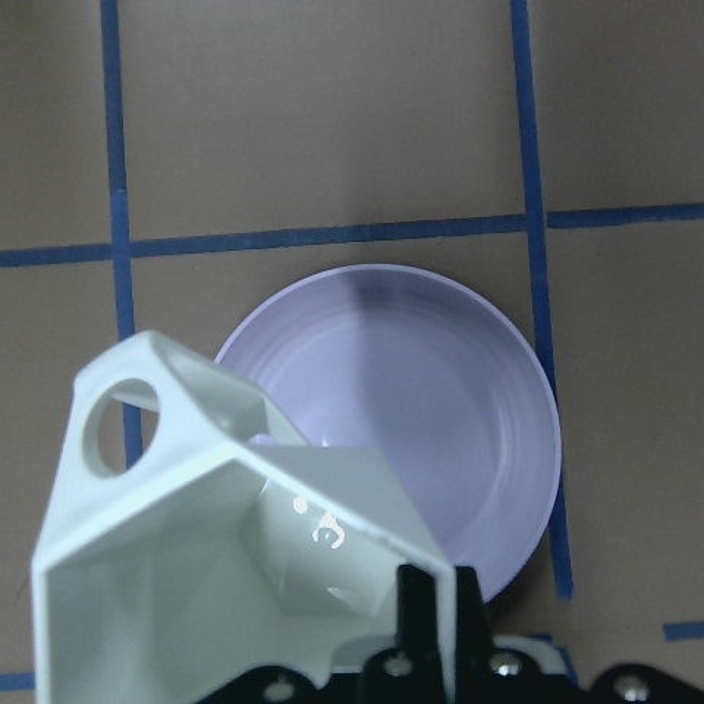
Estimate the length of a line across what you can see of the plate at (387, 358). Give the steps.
Real span ≈ 18.1 cm
Edge pixels: (298, 283), (550, 505)
Apparent span = √((550 − 298)² + (505 − 283)²) = 336 px
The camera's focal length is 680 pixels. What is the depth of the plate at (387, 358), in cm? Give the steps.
Distance = focal length × real span ÷ apparent span = 680 × 18.1 ÷ 336 = 36.6 cm
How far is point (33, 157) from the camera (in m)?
0.387
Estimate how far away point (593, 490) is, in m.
0.390
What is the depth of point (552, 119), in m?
0.391
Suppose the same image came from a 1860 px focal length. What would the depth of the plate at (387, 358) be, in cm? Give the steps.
Distance = focal length × real span ÷ apparent span = 1860 × 18.1 ÷ 336 = 100.2 cm
